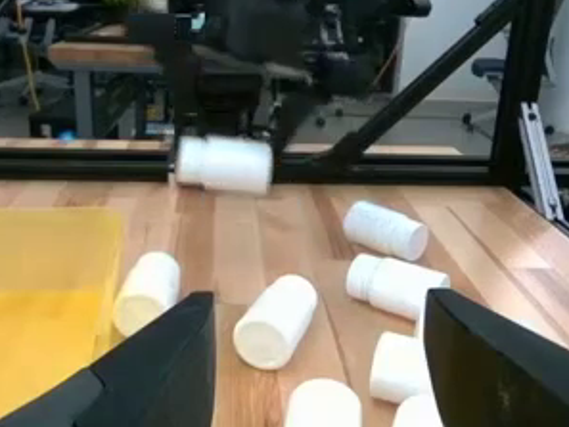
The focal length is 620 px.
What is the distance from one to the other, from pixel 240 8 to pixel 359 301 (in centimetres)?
24.3

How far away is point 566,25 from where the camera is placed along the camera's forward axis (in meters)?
3.39

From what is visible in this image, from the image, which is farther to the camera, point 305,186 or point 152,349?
point 305,186

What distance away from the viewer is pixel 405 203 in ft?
2.36

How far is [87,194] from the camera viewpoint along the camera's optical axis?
27.60 inches

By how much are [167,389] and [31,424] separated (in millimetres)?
16

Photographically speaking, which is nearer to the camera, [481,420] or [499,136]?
[481,420]

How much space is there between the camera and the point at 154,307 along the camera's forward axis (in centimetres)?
41.3

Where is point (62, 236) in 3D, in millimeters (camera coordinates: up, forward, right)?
(-18, 474, -172)

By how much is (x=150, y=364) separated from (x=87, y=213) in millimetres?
421

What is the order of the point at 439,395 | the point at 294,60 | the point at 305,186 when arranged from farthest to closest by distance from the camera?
the point at 305,186, the point at 294,60, the point at 439,395

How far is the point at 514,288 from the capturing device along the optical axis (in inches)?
21.03

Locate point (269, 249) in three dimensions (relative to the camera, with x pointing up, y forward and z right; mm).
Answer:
(-34, 582, -15)

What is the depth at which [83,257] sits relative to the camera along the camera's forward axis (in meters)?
0.48

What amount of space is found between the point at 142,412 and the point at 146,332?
2.3cm

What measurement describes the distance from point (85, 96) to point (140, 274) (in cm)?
181.7

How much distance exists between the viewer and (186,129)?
0.47 metres

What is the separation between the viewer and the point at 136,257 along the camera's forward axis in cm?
55.6

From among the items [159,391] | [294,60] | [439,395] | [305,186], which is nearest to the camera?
[159,391]

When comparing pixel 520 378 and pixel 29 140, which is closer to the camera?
pixel 520 378

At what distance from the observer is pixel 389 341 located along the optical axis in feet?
1.26

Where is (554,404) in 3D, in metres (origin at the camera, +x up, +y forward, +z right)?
(-0.021, 0.067, 0.029)

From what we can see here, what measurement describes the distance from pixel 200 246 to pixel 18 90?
4123mm
